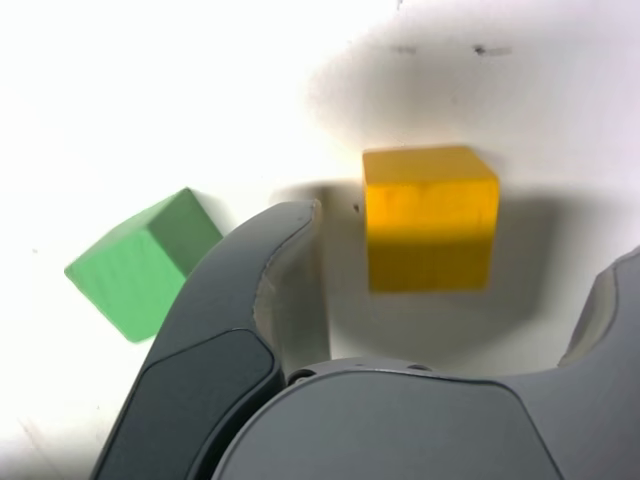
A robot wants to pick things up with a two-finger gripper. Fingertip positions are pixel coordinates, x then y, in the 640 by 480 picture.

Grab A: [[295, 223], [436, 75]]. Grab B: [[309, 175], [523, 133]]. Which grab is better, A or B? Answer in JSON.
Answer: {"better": "B", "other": "slips"}

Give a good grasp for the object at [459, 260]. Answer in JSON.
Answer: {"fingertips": [[365, 279], [476, 111]]}

